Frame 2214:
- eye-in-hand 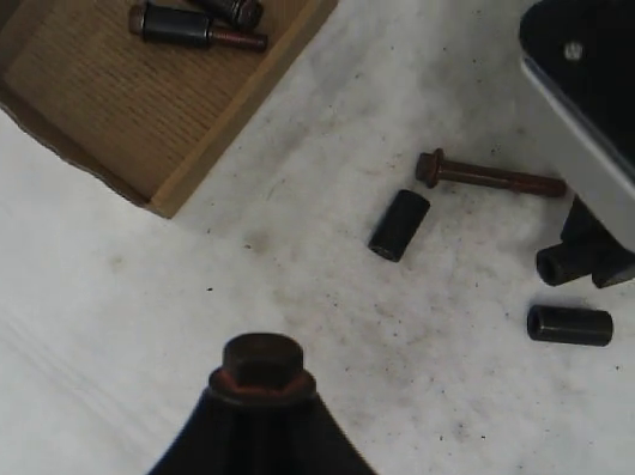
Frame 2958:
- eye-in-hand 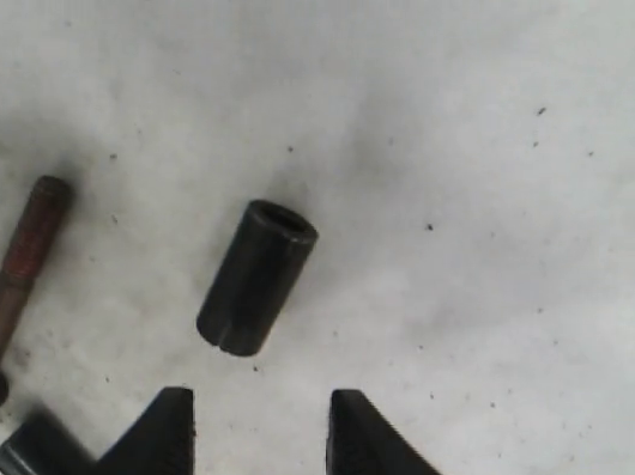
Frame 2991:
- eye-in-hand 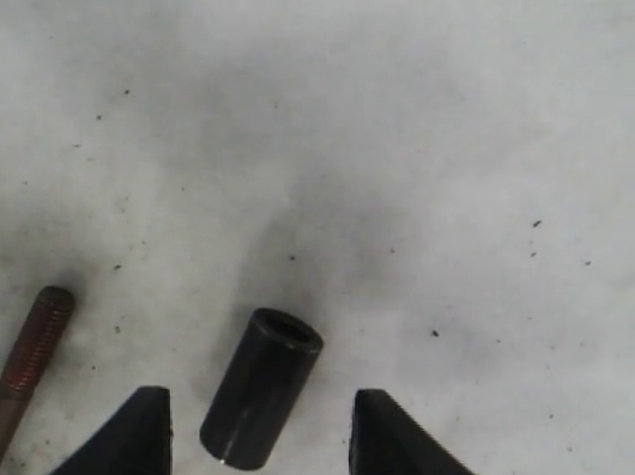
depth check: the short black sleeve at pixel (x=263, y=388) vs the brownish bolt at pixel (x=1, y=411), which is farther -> Looks like the brownish bolt.
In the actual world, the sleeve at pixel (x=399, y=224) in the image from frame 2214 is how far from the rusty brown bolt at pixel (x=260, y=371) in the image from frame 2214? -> Around 0.207m.
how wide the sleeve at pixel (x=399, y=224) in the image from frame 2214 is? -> That'd be about 0.018m.
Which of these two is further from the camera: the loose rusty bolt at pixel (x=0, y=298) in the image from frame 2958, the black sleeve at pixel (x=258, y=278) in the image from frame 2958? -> The loose rusty bolt is more distant.
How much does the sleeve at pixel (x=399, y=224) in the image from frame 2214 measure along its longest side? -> Estimated 0.036m.
